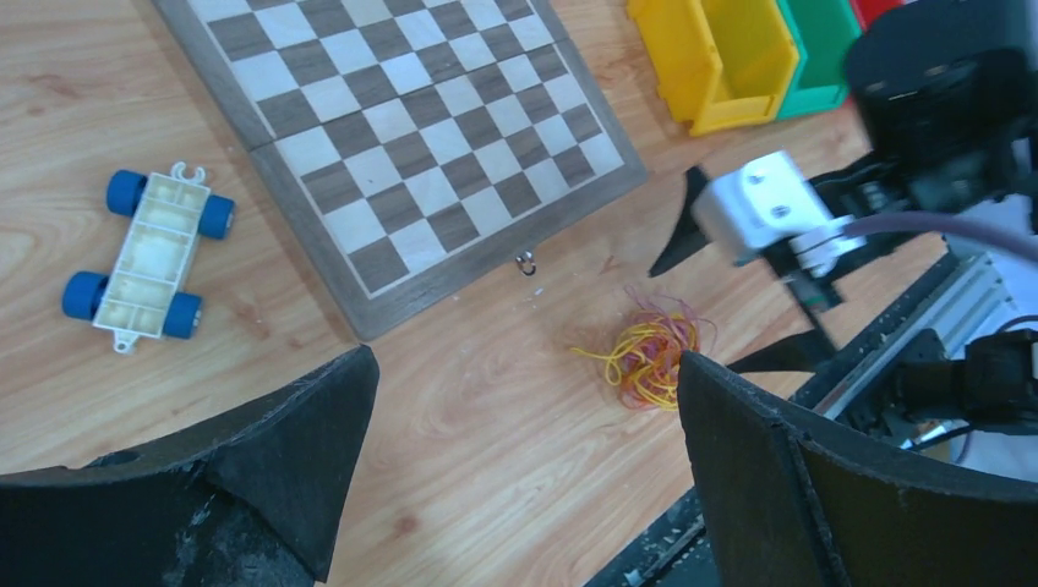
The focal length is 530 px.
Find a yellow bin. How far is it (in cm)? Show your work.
Pixel: (744, 76)
Edges: (654, 67), (796, 67)
Apparent size = 796 - 654 = 142 px
Actual size ≈ 13.9 cm
Distance from the camera = focal length * actual size / apparent size = 530 * 13.9 / 142 = 51.9 cm
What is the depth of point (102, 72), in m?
0.33
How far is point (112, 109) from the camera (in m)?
0.33
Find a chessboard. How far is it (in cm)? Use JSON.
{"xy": [420, 115], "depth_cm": 39.1}
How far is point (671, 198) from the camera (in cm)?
51.2
